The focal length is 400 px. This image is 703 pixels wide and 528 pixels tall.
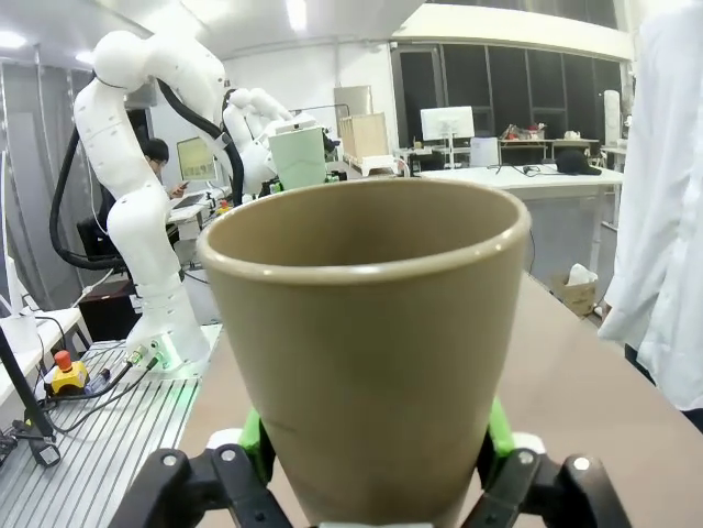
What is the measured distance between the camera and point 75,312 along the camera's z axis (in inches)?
36.37

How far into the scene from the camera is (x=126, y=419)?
66.6 cm

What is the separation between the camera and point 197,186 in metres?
3.176

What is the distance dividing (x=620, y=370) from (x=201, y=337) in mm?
834

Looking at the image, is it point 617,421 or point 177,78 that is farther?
point 177,78

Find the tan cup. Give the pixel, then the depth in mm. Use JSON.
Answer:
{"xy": [367, 330], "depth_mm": 64}

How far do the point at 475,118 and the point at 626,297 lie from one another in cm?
647.5

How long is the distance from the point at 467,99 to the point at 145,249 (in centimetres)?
659.6

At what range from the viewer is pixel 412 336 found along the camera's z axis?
0.065m

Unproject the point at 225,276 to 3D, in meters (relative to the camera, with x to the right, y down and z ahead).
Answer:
(-0.023, 0.000, 0.068)

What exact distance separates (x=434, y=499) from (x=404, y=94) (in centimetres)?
671.5

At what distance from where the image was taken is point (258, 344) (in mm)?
72

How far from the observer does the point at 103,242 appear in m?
2.454

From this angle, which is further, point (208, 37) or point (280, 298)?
point (208, 37)

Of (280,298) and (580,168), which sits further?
(580,168)

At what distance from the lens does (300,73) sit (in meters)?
5.673

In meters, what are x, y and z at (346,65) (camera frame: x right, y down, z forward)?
(-0.096, -3.410, 5.729)

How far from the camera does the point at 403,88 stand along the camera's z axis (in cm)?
596.7
